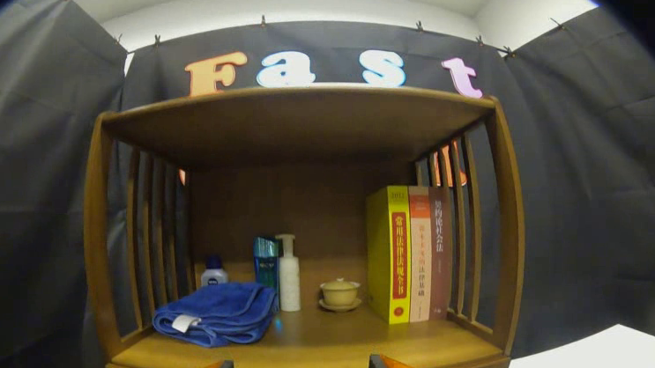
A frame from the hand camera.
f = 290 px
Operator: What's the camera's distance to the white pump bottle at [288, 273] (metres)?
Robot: I'd estimate 0.562 metres.
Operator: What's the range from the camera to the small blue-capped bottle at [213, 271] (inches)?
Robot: Close to 22.0 inches.
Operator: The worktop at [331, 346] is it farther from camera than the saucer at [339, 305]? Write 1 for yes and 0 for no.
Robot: 0
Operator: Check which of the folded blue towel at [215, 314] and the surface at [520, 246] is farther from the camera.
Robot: The folded blue towel at [215, 314], I'd say.
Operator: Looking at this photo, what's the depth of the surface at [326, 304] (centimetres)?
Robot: About 53.2 centimetres from the camera.
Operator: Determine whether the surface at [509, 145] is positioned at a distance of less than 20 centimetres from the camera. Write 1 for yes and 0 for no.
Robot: 0
